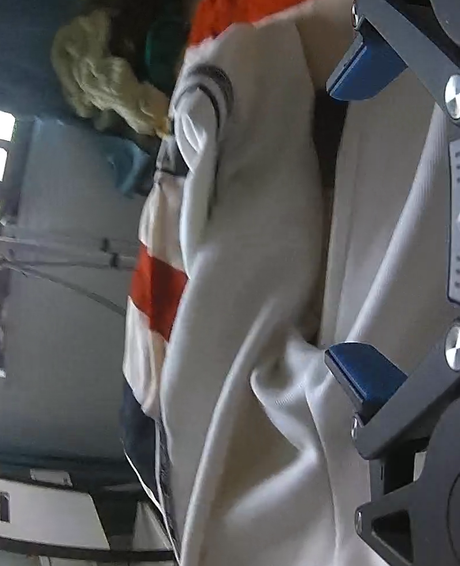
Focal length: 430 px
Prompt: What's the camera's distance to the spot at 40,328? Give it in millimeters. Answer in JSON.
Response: {"answer_mm": 1603}

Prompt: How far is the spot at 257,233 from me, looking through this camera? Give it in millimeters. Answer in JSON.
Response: {"answer_mm": 321}

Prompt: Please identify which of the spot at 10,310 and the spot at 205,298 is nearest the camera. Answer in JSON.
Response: {"answer": "spot at 205,298"}

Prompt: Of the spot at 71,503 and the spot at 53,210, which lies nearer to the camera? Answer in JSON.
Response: {"answer": "spot at 71,503"}

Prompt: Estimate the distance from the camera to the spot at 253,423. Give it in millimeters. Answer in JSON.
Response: {"answer_mm": 323}

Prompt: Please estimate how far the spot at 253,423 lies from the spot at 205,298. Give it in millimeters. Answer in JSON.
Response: {"answer_mm": 106}

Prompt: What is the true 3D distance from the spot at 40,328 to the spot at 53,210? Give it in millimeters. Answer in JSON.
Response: {"answer_mm": 472}

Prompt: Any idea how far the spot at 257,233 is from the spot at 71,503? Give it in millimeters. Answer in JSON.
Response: {"answer_mm": 1253}

